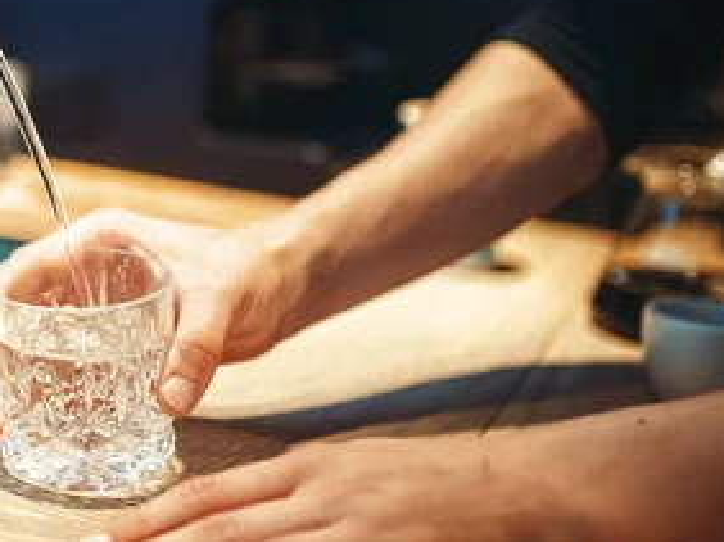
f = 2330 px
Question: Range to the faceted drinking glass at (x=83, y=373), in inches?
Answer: Roughly 42.3 inches.

